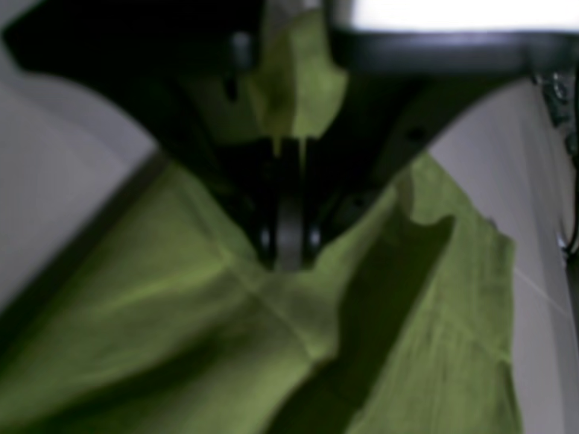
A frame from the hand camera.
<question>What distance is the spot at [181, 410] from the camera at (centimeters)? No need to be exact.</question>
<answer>The spot at [181, 410] sits about 9 centimeters away.</answer>
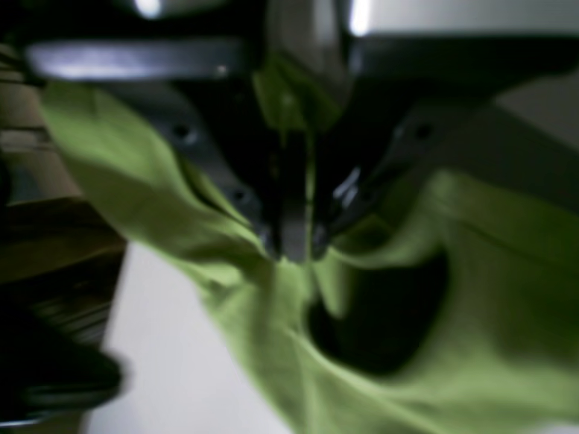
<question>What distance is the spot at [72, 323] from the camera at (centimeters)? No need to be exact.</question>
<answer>The spot at [72, 323] sits about 80 centimeters away.</answer>
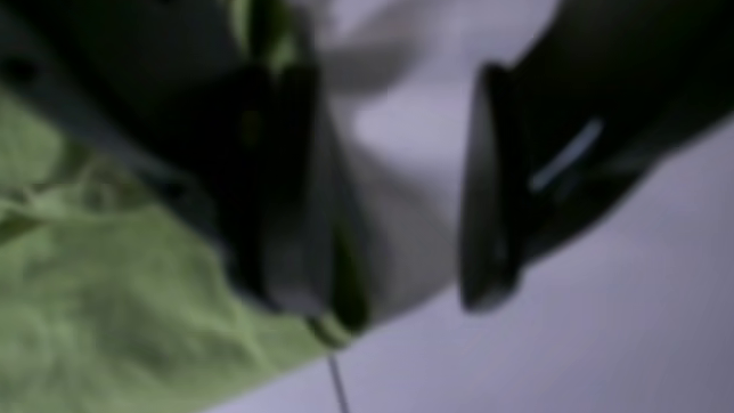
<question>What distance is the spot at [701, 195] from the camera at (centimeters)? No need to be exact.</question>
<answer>The spot at [701, 195] sits about 16 centimeters away.</answer>
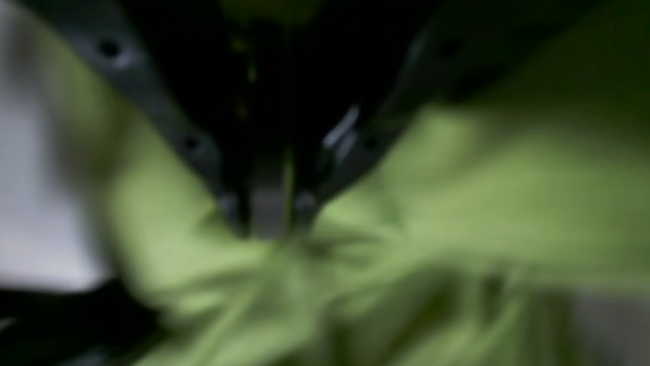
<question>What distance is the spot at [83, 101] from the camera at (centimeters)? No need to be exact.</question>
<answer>The spot at [83, 101] sits about 17 centimeters away.</answer>
